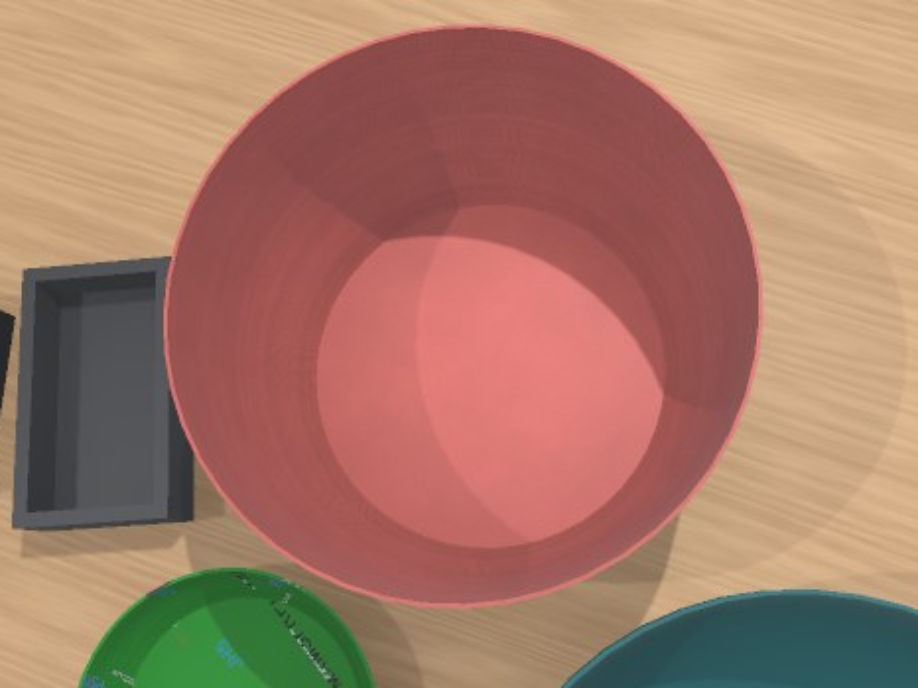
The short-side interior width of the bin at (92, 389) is 4.3 cm.
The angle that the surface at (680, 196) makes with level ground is 84°.
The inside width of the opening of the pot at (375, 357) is 15.1 cm.
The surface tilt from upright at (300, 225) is 12°.
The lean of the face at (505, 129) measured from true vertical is 11°.
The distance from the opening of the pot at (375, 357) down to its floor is 9.3 cm.
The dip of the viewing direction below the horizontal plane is 75°.
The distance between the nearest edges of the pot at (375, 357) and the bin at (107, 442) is 3.7 cm.
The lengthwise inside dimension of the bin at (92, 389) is 8.0 cm.
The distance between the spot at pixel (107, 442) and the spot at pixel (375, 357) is 9.9 cm.
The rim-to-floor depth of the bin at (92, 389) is 1.8 cm.
